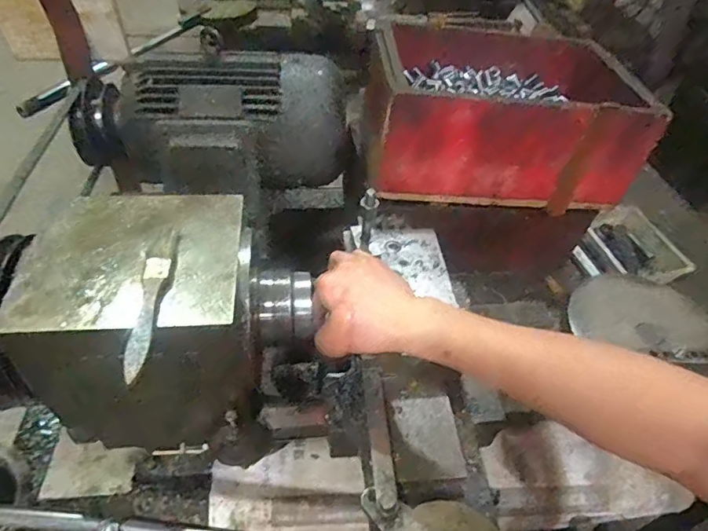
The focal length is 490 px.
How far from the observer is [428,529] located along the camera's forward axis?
40.3cm

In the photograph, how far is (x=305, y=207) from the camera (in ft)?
3.15

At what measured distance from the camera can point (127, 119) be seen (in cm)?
68.4

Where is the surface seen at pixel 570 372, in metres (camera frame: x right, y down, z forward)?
(0.151, 0.075, 0.344)

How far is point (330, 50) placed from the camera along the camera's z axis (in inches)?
47.88

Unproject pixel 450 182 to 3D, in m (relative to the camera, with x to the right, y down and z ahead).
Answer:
(0.132, -0.112, 0.670)

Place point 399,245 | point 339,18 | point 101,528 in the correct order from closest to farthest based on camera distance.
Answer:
point 101,528 → point 399,245 → point 339,18

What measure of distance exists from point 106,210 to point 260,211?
0.31 meters

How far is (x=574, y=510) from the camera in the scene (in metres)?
0.59

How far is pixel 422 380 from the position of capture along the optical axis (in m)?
0.50

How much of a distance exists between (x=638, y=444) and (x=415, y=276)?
282 millimetres

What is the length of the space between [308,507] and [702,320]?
541mm

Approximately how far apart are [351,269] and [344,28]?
0.91 meters

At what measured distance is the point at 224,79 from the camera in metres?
0.68

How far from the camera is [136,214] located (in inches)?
17.49

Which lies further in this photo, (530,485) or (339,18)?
(339,18)

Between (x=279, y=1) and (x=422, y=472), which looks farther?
(x=279, y=1)

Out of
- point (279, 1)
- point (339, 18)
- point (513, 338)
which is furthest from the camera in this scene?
point (279, 1)

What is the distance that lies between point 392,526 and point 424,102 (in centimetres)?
44.7

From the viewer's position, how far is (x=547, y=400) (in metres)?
0.35

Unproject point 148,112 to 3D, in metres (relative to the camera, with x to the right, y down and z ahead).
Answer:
(-0.285, -0.212, 0.684)

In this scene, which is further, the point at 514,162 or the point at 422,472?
the point at 514,162

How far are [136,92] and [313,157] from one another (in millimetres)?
257
